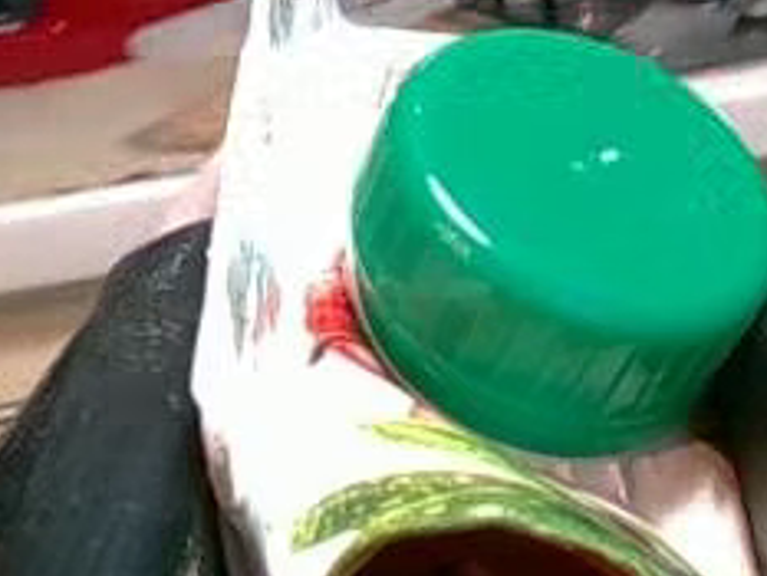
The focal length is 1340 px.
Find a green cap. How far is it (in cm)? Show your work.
Location: (564, 235)
Edges: (374, 152), (739, 334)
Apparent size = sqrt((739 - 374)**2 + (334 - 152)**2) = 408 px
Physical size ~ 2.5 cm
Depth = focal length * physical size / apparent size = 1340 * 2.5 / 408 = 8.2 cm
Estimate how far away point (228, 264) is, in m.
0.083
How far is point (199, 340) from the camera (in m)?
0.078
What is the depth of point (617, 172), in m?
0.084
